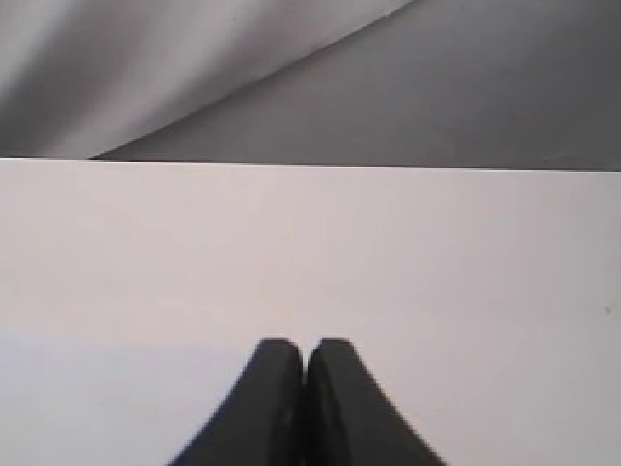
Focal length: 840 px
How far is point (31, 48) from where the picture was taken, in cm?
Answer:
103.0 cm
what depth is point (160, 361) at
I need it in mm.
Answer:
493 mm
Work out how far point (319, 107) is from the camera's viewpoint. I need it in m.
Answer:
0.991 m
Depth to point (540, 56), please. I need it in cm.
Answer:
89.3 cm
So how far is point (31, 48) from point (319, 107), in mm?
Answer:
367 mm
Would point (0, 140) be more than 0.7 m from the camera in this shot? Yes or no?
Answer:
yes
